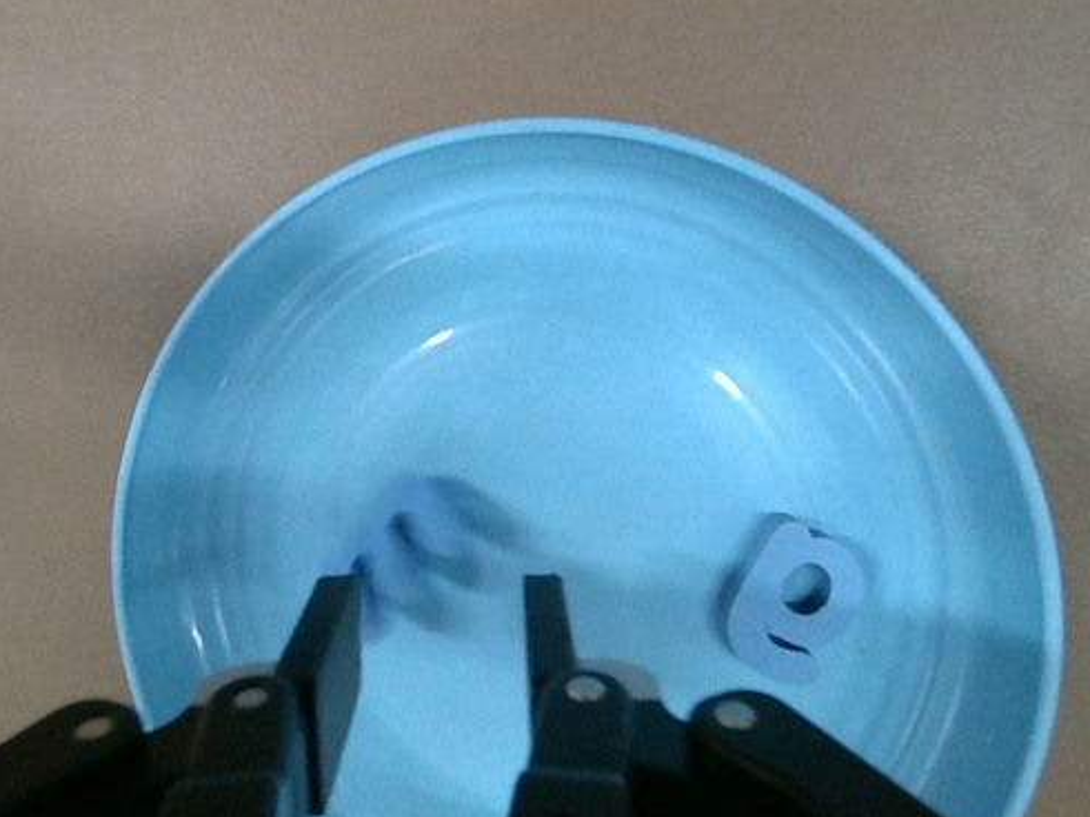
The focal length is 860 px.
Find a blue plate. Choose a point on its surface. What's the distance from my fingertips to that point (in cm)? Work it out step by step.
Where the fingertips would meet: pixel (439, 618), depth ≈ 16.4 cm
Blue plate: pixel (602, 334), depth ≈ 19.5 cm
Ahead = object depth − fingertip depth = 19.5 − 16.4 = 3.1 cm
Right of the fingertips ≈ 3.5 cm
Down from the fingertips ≈ -5.3 cm
Distance = √(ahead² + right² + down²) = √(3.1² + 3.5² + (-5.3)²) = 7.1 cm
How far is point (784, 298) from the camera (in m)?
0.181
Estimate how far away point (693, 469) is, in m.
0.193
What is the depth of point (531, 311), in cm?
19.8
